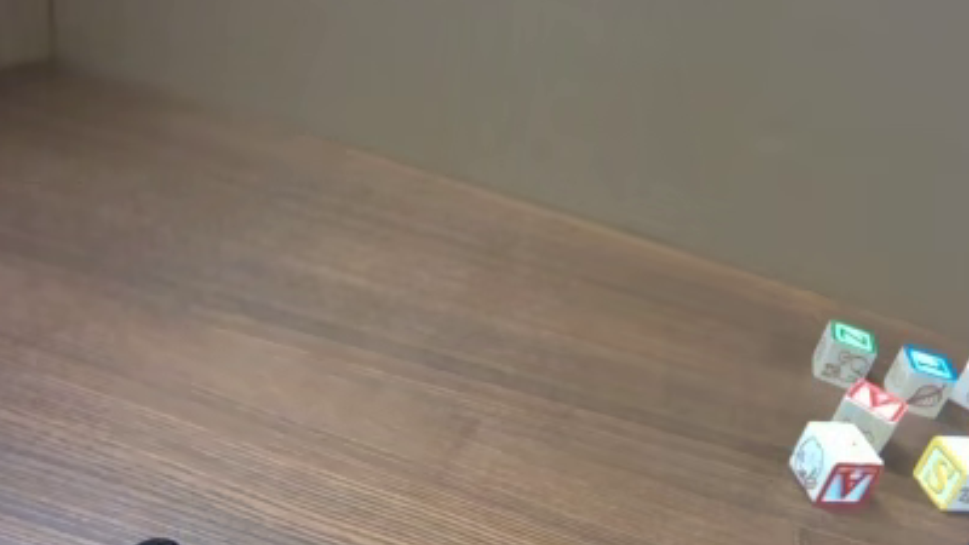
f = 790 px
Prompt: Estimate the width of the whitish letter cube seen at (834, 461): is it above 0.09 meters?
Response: No.

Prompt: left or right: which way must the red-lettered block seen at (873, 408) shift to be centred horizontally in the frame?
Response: Left.

